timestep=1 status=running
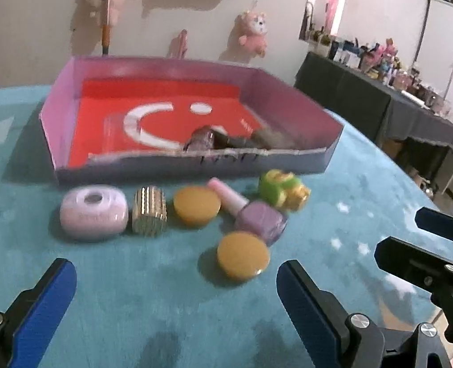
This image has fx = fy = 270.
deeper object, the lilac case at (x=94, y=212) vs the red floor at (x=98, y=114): The red floor.
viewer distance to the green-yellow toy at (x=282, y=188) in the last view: 23.8 cm.
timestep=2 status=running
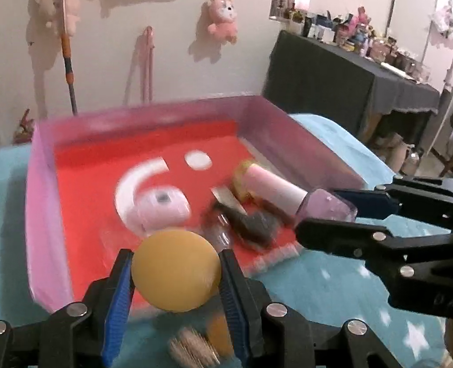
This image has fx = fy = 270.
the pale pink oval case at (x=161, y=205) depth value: 25.4 cm.
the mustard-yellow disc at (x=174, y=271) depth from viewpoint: 10.2 cm.
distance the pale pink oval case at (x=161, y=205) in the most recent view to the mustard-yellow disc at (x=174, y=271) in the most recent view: 15.9 cm.
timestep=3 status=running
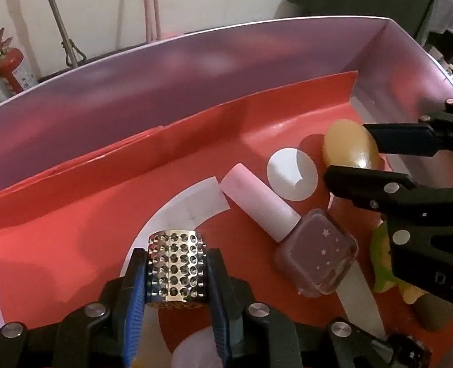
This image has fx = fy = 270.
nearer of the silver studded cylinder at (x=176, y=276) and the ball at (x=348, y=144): The silver studded cylinder.
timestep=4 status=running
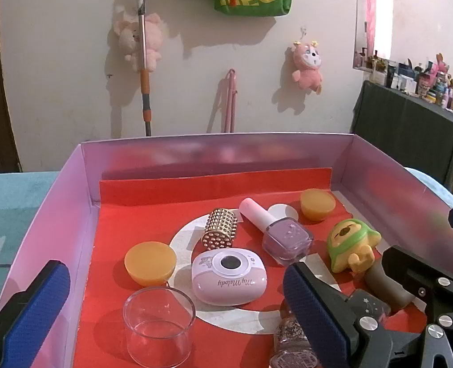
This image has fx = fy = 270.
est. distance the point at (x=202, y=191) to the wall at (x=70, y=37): 108.6 cm.
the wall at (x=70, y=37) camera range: 90.7 cm.
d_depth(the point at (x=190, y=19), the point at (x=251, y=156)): 72.1 cm.
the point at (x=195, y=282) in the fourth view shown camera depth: 17.0 cm.
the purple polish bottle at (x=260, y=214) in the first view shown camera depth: 21.8 cm.
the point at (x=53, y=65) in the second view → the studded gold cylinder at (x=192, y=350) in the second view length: 125.1 cm.
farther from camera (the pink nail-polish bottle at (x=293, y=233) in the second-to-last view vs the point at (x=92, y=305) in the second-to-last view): The pink nail-polish bottle at (x=293, y=233) in the second-to-last view.
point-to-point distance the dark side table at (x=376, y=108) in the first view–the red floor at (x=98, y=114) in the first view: 119.5 cm.
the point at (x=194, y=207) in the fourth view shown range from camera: 26.6 cm.
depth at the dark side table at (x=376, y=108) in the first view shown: 110.1 cm.
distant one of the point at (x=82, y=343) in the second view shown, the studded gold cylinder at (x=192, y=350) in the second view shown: The studded gold cylinder at (x=192, y=350) in the second view shown.
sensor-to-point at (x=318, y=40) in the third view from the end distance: 141.5 cm.
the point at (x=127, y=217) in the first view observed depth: 18.6 cm.
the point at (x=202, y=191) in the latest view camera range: 27.3 cm.
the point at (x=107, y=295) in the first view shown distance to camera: 14.8 cm.
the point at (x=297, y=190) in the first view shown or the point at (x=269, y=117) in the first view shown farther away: The point at (x=269, y=117) in the first view shown.
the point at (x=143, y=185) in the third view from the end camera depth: 30.5 cm.
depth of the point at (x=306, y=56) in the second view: 130.0 cm.
